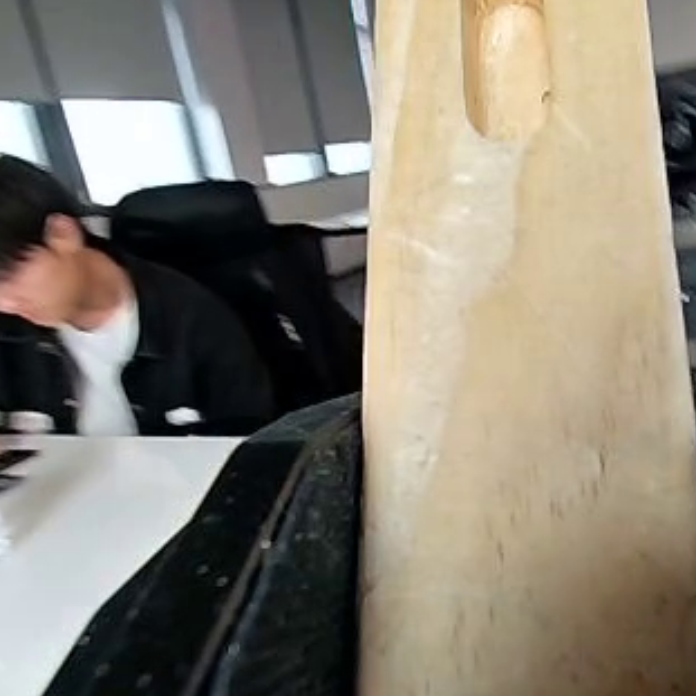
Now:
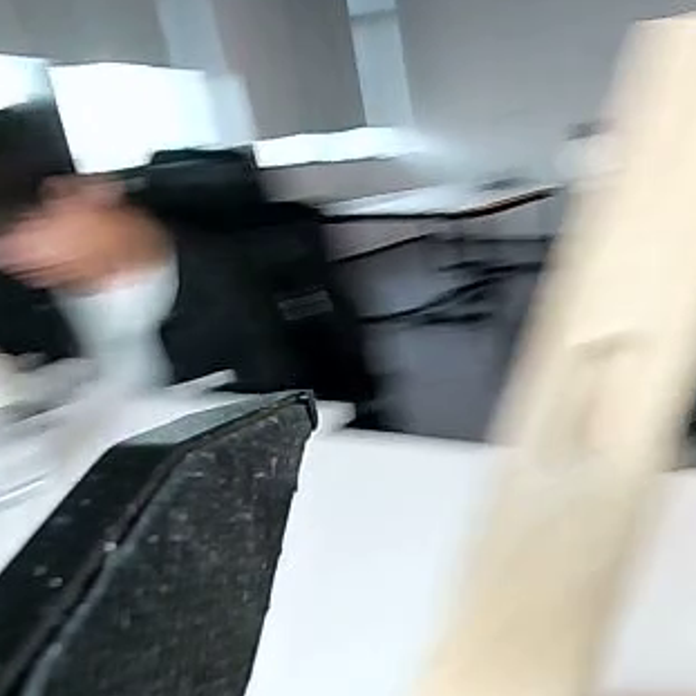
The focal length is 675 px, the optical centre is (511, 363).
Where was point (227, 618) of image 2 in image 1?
on the gripper
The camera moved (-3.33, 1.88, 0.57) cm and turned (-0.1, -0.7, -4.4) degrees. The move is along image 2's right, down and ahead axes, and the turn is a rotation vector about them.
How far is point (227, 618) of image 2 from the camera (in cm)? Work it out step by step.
Same point in image 1: it moves with the camera, so can't triangulate
Depth by eye ≈ 7.4 cm
